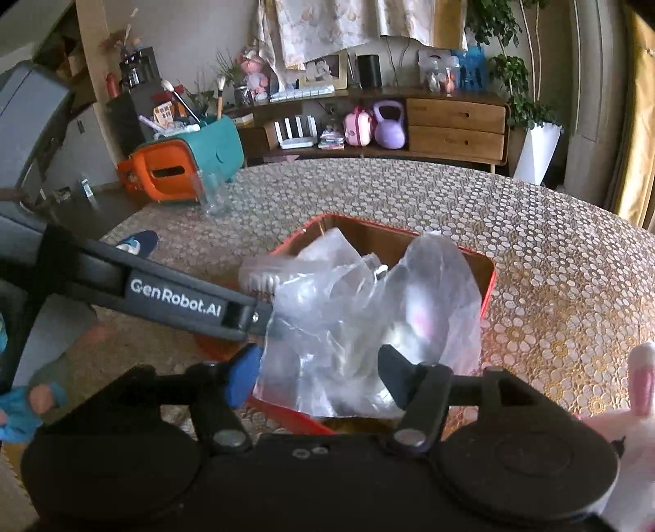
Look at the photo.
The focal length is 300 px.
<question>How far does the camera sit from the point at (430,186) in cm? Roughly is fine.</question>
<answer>approx. 46 cm</answer>
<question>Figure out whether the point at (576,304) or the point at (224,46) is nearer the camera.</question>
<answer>the point at (576,304)</answer>
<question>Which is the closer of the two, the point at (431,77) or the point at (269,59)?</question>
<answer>the point at (431,77)</answer>
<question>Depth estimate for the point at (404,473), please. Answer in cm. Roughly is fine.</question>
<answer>approx. 5 cm</answer>
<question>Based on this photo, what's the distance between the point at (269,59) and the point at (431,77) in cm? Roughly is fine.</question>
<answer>approx. 98 cm</answer>
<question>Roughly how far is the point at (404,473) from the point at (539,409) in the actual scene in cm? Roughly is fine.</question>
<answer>approx. 4 cm</answer>
